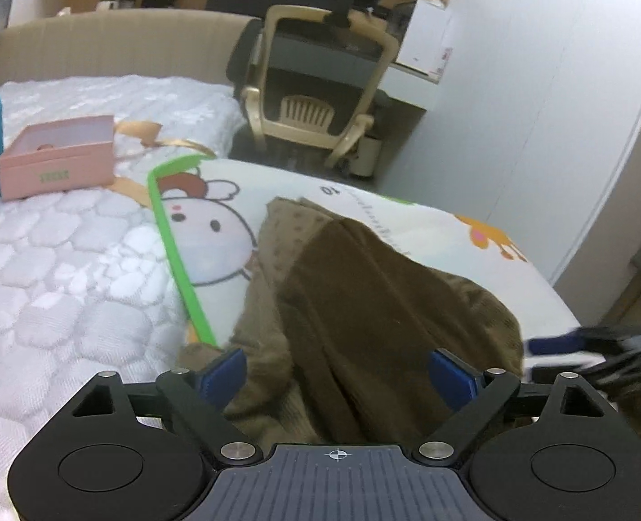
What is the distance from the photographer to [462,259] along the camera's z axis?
19.36 inches

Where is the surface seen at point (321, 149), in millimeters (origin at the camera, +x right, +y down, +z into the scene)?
(0, -425, 1237)

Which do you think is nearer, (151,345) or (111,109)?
(151,345)

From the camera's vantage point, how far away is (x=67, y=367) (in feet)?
0.65

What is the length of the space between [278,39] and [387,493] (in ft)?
4.09

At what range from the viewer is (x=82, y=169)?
14.80 inches

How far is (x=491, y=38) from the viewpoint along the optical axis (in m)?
1.07

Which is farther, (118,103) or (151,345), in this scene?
(118,103)

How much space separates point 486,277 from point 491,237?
152mm

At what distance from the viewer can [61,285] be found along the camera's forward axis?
0.26 m

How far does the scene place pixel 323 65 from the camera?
1.06 m

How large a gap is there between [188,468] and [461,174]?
57.01 inches

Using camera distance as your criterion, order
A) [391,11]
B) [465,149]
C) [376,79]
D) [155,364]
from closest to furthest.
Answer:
[155,364] → [376,79] → [465,149] → [391,11]

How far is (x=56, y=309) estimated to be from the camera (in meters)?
0.23

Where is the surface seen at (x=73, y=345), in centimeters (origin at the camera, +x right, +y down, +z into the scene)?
(-20.6, 6.7, 21.4)

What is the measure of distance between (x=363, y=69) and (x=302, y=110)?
27.5 cm

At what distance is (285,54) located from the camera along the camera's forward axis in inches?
40.17

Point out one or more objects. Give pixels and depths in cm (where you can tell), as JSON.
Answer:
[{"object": "bed cover", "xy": [66, 281], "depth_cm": 26.3}, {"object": "brown garment", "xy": [358, 289]}, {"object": "pink box", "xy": [57, 159]}]
